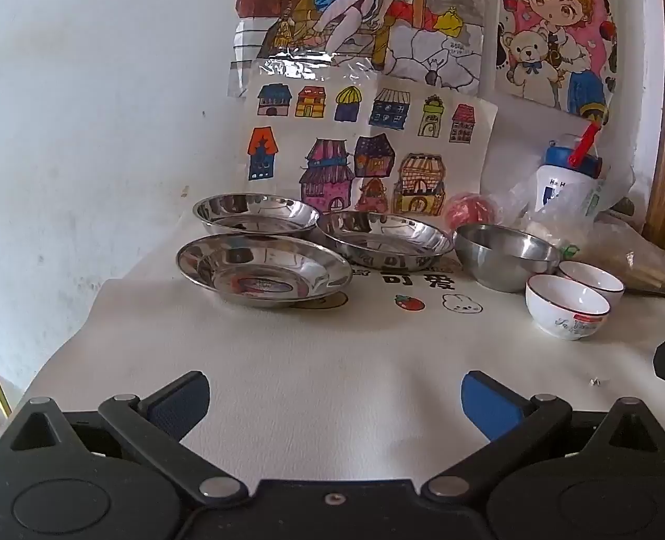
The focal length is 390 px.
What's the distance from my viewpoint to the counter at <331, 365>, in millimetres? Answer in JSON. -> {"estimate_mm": 244}
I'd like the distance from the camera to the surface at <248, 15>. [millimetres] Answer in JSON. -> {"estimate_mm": 463}
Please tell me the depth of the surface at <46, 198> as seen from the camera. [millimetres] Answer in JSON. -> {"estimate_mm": 543}
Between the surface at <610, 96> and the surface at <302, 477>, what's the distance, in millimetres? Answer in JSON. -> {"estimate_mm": 762}
